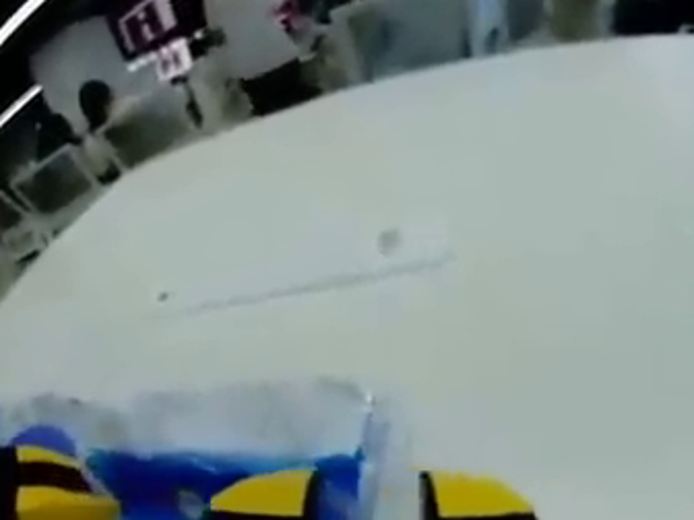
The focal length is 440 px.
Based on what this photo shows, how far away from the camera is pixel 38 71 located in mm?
3751

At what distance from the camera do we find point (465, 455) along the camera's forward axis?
160 mm

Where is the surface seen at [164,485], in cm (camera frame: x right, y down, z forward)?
(-7.9, 9.6, 15.8)

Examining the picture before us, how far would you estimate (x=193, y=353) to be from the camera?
0.279 meters

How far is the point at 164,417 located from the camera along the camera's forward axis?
157 millimetres

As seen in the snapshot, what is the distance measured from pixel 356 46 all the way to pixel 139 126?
123.2cm

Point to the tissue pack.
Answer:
[232, 479]

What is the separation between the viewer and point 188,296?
0.346 meters

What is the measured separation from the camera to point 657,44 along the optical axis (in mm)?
556

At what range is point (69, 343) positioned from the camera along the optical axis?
36.1 cm

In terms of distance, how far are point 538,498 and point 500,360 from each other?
0.238 feet

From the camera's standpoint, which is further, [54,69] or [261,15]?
[54,69]

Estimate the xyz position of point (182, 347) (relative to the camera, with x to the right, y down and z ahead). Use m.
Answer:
(-0.116, 0.061, 0.289)

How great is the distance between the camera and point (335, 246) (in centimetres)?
32.8

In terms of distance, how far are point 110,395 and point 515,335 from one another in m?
0.270

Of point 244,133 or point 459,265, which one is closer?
point 459,265

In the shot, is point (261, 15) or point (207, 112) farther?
point (207, 112)

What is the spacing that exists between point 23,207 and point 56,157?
473 mm
